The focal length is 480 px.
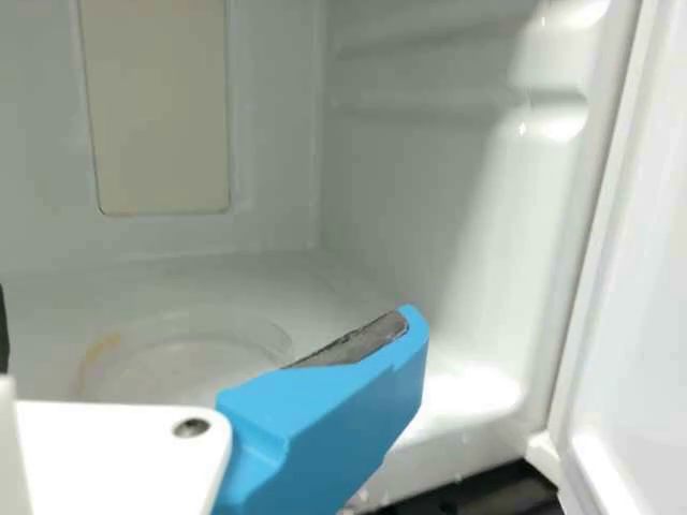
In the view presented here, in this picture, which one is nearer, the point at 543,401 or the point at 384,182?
the point at 543,401

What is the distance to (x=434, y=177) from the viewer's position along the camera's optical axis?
0.972ft

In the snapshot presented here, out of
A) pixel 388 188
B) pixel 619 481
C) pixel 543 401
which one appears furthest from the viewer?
pixel 388 188

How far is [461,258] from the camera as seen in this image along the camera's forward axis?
0.278 m

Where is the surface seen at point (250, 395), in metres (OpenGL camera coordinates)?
(-0.014, -0.022, -0.076)

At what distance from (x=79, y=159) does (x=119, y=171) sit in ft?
0.092

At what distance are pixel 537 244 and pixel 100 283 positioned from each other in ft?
1.005

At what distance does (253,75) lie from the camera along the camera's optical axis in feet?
1.267

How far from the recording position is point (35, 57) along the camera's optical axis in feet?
1.113

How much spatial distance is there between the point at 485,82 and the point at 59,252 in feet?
1.099

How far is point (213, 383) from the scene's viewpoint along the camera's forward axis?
253 millimetres

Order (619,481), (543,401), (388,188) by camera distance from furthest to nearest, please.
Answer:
1. (388,188)
2. (543,401)
3. (619,481)

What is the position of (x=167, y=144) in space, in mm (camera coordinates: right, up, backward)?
(-138, 89, -381)

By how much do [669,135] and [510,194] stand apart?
73mm

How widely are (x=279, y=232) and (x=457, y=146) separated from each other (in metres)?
0.203

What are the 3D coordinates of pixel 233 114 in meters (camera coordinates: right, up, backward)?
(-0.088, 0.115, -0.390)

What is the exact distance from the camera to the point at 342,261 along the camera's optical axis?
0.417 meters

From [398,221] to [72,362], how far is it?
216mm

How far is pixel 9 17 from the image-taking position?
0.328 metres

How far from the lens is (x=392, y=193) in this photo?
1.117 ft

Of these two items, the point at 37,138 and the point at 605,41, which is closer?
the point at 605,41

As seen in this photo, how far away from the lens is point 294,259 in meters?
0.425
